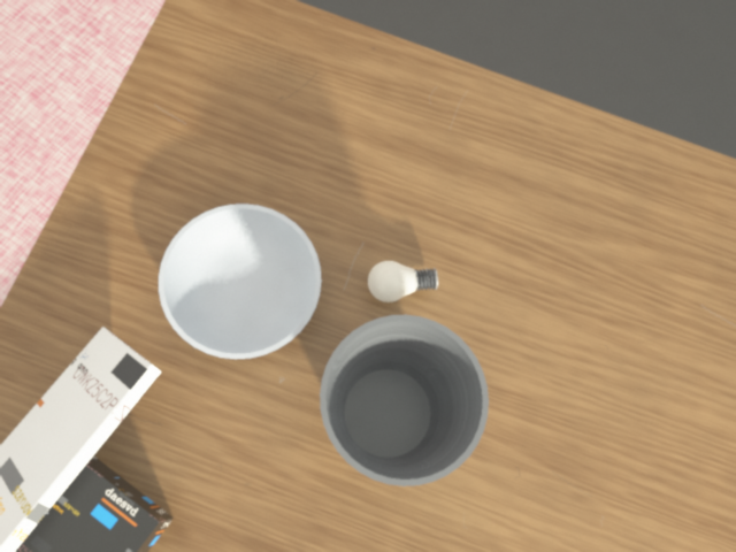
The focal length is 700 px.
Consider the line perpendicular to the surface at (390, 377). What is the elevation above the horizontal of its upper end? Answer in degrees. 90 degrees.
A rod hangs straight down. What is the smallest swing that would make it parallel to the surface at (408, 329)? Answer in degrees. 8 degrees.
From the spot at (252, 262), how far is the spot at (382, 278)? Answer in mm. 84 millimeters.
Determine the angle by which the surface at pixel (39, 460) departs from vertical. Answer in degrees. 46 degrees.
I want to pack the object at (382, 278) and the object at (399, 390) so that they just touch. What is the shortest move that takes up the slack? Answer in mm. 35 millimeters.
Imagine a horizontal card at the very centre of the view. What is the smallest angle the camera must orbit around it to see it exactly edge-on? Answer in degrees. 74 degrees.
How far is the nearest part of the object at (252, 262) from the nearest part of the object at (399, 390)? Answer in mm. 36 millimeters.
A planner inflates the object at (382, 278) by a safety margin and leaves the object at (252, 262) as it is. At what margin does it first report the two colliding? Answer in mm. 32 millimeters.
